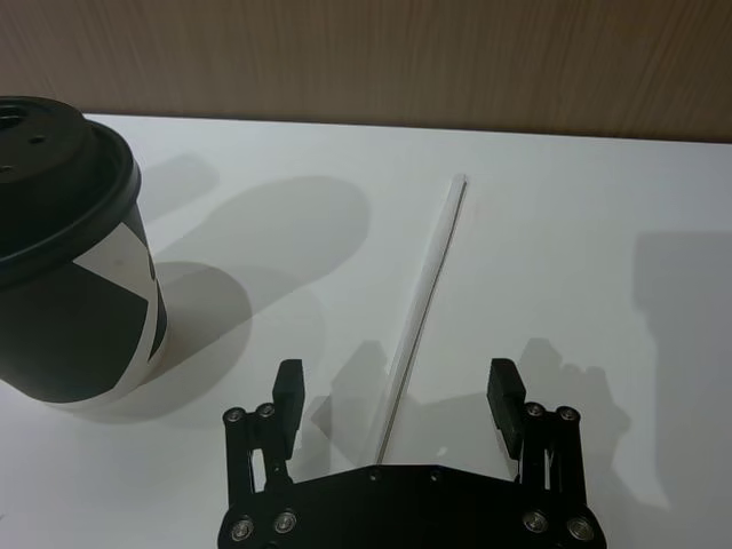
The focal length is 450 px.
Camera distance of the point at (400, 124) in centimetres? Format: JSON Answer: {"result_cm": 36.4}
Which is the far one, the point at (243, 391) or the point at (454, 128)? Format: JSON Answer: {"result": "point at (454, 128)"}
I wonder if the point at (195, 260) is further away from the camera than the point at (58, 450). Format: JSON Answer: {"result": true}
Which is the more distant of the point at (429, 454) and the point at (589, 62)? Format: JSON Answer: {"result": "point at (589, 62)"}
How far does the point at (454, 128) sit from the point at (400, 124) in centimetres? Format: JSON Answer: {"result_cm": 4.4}
